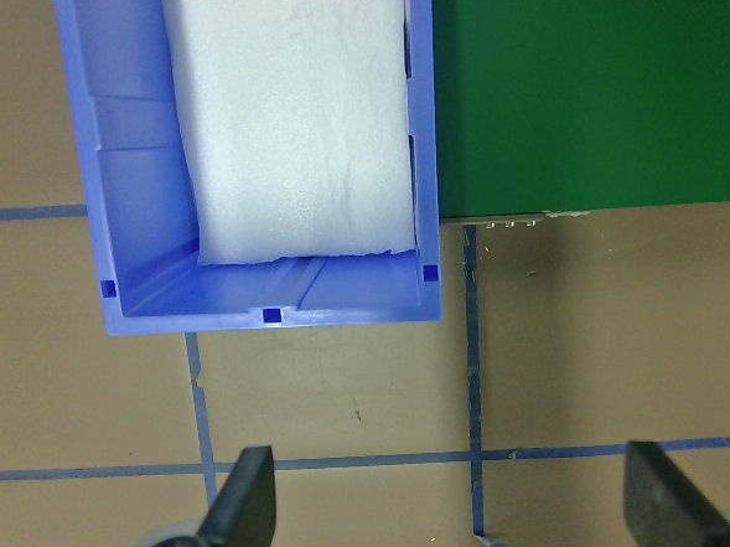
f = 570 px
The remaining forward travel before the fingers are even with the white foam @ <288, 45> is 27 cm.
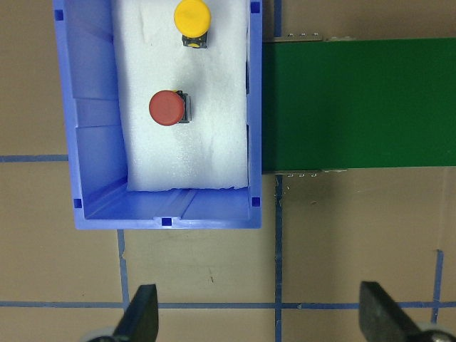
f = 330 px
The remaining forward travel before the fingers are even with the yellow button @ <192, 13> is 20 cm.
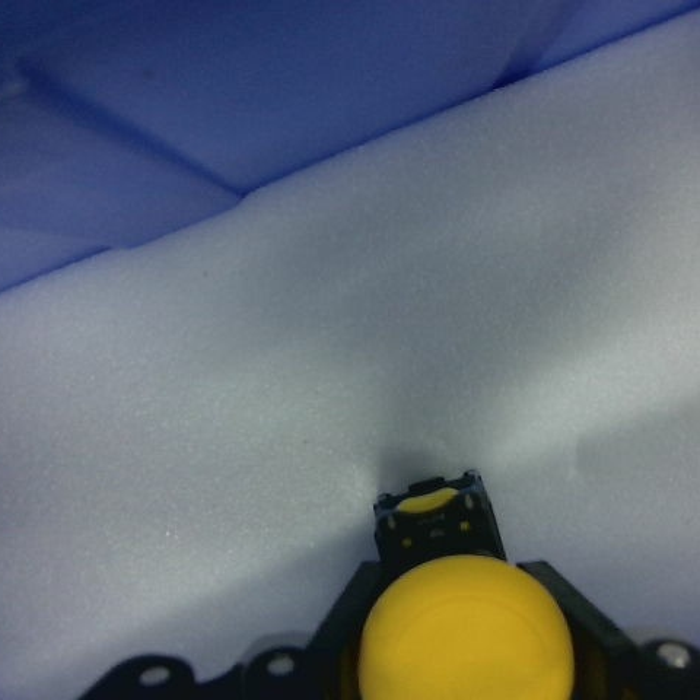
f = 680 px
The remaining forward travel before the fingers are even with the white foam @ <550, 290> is 4 cm.
